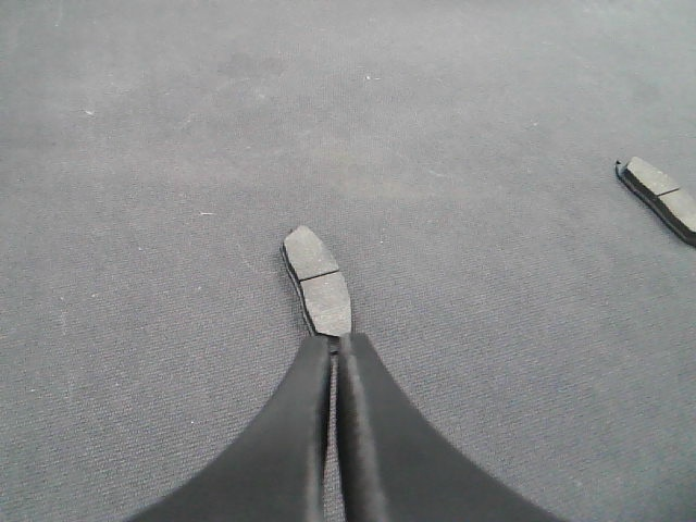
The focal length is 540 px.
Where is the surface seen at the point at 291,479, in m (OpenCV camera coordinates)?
(-0.005, 0.030, 0.066)

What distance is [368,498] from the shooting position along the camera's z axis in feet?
0.216

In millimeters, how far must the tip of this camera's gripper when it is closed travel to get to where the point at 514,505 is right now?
63

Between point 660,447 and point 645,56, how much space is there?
20.18 inches

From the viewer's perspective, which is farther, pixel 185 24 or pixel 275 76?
pixel 185 24

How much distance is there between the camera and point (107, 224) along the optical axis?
412mm

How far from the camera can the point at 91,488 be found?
0.297m

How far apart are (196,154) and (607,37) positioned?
0.549m

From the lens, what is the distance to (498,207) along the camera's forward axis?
0.470 m

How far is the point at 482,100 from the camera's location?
570 millimetres

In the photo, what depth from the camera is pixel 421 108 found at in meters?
0.552

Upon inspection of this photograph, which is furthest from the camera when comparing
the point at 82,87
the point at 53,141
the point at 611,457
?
the point at 82,87

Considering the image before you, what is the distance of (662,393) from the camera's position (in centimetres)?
37.4

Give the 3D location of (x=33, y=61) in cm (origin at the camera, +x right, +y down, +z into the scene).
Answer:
(-29.7, -17.3, 53.3)

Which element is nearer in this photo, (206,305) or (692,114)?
(206,305)

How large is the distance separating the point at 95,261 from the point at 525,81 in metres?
0.481

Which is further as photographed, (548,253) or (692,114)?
(692,114)

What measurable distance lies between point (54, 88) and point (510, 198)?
43.3 centimetres

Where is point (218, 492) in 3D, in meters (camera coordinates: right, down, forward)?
(-0.014, 0.030, 0.063)

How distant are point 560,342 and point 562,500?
109 mm

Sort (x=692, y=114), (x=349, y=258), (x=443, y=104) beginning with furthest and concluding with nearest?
(x=692, y=114) → (x=443, y=104) → (x=349, y=258)

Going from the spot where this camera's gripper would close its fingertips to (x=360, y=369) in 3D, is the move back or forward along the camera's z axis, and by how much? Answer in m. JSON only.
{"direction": "back", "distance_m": 0.021}

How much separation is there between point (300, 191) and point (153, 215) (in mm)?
120

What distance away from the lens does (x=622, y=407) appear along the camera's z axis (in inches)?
14.33

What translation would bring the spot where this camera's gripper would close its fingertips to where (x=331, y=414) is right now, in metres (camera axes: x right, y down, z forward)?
(-0.002, 0.056, 0.141)

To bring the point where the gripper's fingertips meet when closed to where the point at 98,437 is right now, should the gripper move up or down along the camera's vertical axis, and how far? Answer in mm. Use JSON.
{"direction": "down", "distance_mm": 86}

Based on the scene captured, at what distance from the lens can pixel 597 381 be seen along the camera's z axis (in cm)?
37.4
